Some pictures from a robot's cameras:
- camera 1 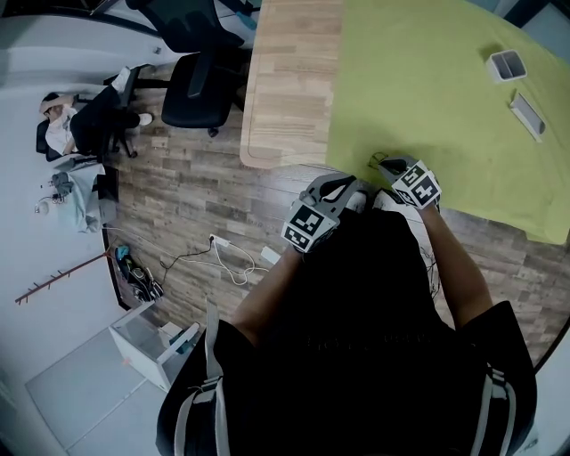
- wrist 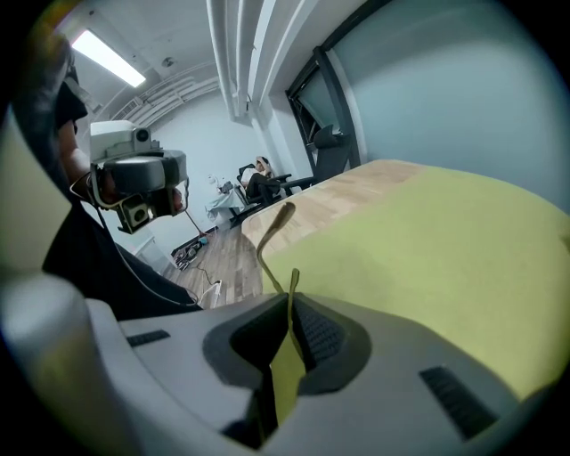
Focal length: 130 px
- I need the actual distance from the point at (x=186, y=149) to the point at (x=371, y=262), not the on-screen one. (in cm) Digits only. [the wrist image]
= 327.0
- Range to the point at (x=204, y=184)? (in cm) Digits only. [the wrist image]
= 241.8
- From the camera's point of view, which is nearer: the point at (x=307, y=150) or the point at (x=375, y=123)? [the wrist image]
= point at (x=375, y=123)
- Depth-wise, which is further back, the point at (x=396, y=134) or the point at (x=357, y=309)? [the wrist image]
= point at (x=396, y=134)
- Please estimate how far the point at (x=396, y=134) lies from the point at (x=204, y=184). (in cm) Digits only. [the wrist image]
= 302.9
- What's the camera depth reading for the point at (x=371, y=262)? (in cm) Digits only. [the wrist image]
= 17.9
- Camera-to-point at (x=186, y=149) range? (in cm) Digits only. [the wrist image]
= 208.5
